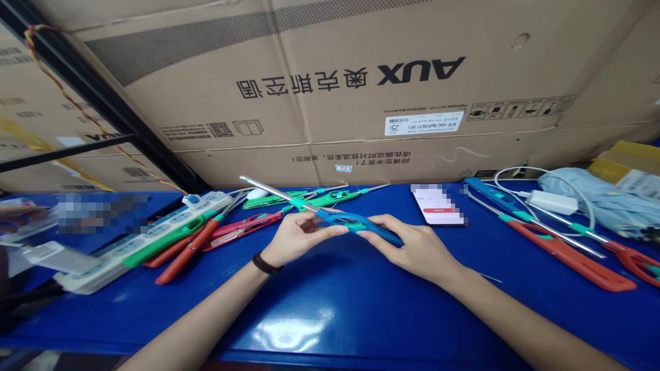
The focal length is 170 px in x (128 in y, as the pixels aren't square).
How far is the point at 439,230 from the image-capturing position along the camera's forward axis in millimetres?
313

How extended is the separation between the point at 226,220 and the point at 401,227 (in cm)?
38.2

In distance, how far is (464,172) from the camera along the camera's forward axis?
426 millimetres

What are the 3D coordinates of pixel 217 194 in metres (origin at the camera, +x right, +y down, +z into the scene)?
(-0.291, 0.033, 0.479)

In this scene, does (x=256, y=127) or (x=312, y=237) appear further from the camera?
(x=256, y=127)

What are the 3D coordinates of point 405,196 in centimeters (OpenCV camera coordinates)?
(18.8, 3.5, 41.6)

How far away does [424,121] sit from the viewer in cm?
32.8

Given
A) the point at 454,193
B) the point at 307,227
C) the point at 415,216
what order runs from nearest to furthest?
1. the point at 307,227
2. the point at 415,216
3. the point at 454,193

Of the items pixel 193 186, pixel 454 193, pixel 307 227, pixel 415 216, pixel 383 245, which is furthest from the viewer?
pixel 193 186

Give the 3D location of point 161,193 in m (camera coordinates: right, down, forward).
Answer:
(-0.558, 0.036, 0.622)

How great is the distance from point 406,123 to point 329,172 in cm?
23.4

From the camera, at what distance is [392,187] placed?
0.457 metres

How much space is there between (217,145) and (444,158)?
0.548m

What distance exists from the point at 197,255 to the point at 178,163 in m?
0.349

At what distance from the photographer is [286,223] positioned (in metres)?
0.242

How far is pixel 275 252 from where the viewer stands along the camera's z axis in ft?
0.755

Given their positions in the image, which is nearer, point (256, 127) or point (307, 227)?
point (307, 227)

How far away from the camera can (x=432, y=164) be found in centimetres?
41.5

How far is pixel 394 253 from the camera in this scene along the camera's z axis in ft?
0.660

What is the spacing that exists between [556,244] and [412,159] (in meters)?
0.304

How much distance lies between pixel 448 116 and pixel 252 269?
458mm

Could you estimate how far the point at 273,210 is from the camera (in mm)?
456
